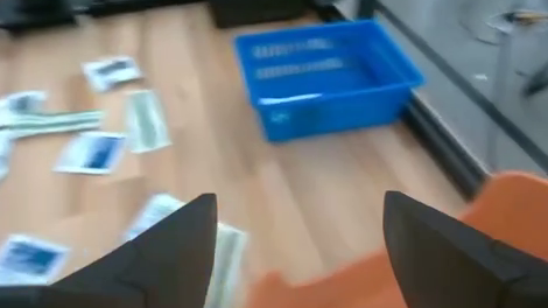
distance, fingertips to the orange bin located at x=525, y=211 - 19.6 cm
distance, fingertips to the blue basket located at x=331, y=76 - 32.9 cm
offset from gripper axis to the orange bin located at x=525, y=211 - right: 15.0 cm; down: 6.6 cm
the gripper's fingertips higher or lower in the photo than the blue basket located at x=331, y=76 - lower
